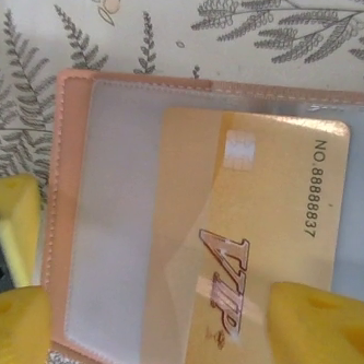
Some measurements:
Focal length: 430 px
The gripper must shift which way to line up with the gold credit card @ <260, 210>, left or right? right
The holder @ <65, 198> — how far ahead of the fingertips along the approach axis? 6.5 cm
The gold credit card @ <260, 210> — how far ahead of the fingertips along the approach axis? 3.1 cm
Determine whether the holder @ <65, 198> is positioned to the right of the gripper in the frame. no
